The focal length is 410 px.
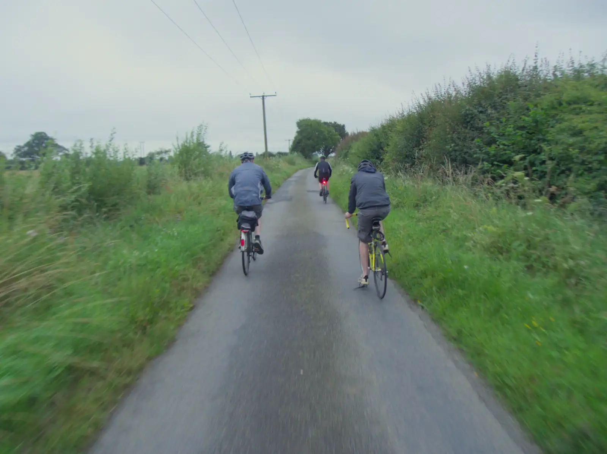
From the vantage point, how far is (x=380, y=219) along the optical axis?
245 inches

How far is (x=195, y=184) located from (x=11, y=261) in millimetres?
10618

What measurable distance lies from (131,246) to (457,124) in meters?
9.58

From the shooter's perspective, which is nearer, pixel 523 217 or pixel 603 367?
pixel 603 367

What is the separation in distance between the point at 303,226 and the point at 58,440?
9293 millimetres

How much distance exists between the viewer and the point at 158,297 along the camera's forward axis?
5309 millimetres

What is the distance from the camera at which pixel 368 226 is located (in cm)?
624

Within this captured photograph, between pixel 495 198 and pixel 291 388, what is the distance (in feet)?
24.5

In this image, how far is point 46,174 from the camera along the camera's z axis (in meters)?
7.89

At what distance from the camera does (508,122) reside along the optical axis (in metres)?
10.1

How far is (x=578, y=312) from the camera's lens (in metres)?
4.33

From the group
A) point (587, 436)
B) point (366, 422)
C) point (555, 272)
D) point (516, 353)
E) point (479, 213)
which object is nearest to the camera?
point (587, 436)

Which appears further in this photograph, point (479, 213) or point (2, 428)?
point (479, 213)

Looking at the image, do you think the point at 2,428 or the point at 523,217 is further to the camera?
the point at 523,217

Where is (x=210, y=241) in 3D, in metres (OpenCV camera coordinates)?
(-1.92, 0.29, 8.50)

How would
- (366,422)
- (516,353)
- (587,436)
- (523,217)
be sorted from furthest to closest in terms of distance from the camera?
(523,217) > (516,353) > (366,422) > (587,436)

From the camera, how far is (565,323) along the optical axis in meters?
4.18

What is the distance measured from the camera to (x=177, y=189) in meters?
13.1

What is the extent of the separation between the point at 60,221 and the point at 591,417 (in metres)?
7.71

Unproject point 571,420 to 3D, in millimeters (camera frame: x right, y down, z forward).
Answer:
(1823, 1317, 2799)

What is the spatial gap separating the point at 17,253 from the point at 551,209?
311 inches

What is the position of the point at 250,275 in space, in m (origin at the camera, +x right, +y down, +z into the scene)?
(-0.93, 0.84, 7.22)

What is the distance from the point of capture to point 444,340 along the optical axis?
4527 mm
